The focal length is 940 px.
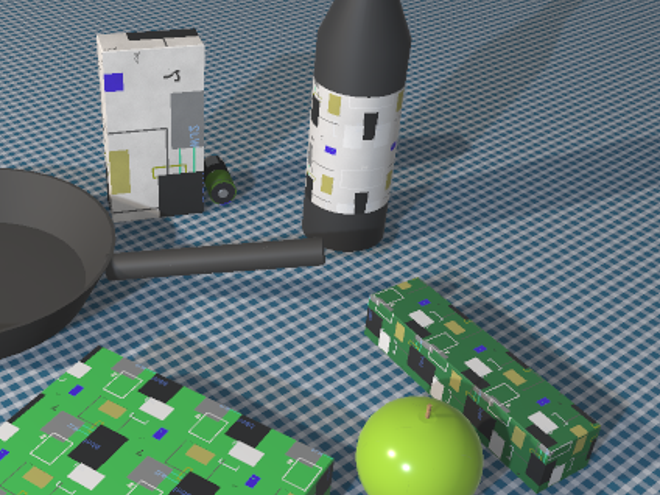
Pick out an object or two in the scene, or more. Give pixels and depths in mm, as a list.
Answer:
- box (153, 122): 802 mm
- bottle (358, 91): 751 mm

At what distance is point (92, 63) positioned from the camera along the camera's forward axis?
1124mm

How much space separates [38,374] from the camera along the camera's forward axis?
67.5 centimetres

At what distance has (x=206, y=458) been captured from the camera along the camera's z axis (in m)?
0.56

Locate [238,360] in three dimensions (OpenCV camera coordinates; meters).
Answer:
(-0.070, 0.086, 0.708)

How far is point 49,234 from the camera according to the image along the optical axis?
81.6 cm

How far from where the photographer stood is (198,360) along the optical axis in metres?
0.70

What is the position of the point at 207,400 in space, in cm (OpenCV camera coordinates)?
(-8.0, 10.1, 60.6)

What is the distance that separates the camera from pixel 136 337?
719 millimetres

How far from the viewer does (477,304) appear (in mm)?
791

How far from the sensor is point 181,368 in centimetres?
69.5
